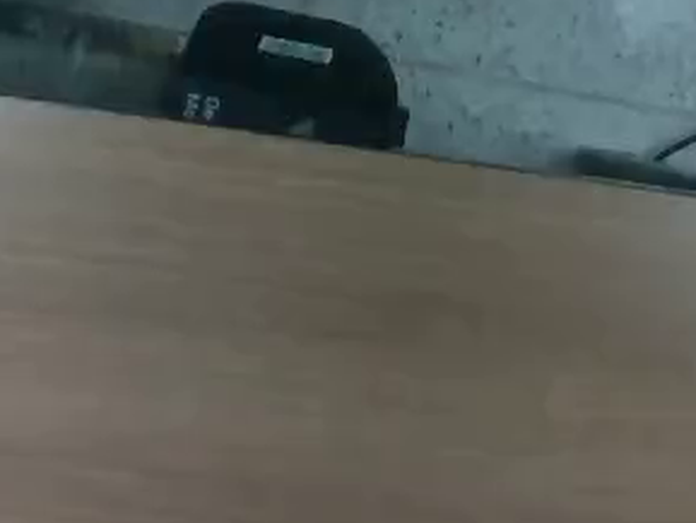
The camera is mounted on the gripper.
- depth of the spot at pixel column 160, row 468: 59 centimeters
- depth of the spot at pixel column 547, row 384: 60 centimeters
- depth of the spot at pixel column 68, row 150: 56 centimeters
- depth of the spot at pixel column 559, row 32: 129 centimeters
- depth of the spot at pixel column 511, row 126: 129 centimeters
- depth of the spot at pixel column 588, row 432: 61 centimeters
